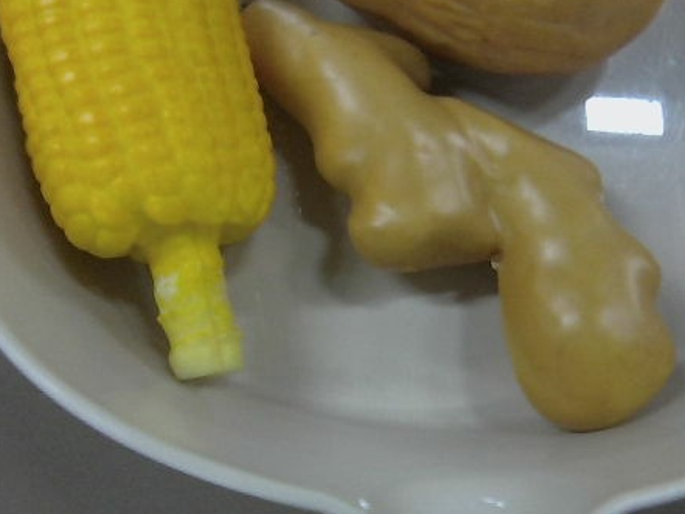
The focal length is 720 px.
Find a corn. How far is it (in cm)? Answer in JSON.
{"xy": [128, 95], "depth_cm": 14.8}
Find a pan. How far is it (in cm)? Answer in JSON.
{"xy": [443, 483], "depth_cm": 14.0}
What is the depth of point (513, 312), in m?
0.173
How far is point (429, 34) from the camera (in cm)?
17.8
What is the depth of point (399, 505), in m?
0.133
